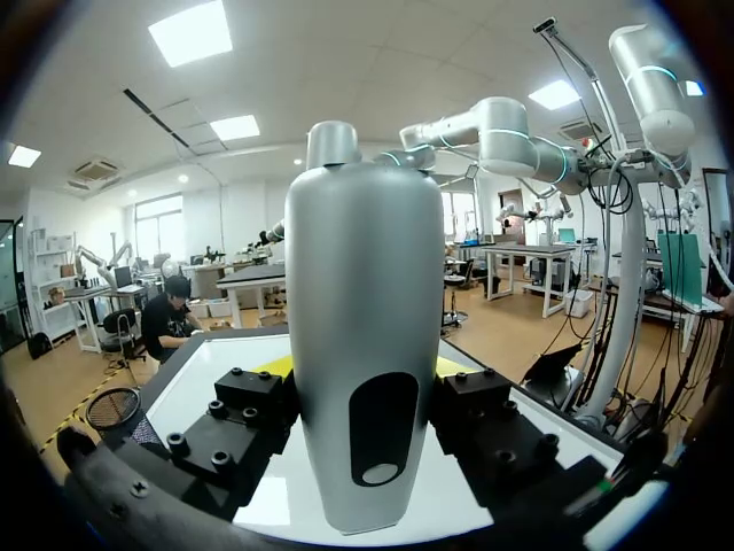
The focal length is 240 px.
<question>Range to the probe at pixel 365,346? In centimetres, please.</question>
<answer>6.9 centimetres.</answer>
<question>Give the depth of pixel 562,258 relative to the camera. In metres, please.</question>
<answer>2.658 metres.</answer>
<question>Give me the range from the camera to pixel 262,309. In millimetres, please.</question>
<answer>2618 millimetres.</answer>
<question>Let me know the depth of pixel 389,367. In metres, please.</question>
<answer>0.070 metres.</answer>
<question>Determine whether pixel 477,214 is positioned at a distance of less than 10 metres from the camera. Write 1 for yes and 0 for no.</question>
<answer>1</answer>
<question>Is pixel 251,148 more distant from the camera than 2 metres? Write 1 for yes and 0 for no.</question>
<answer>1</answer>
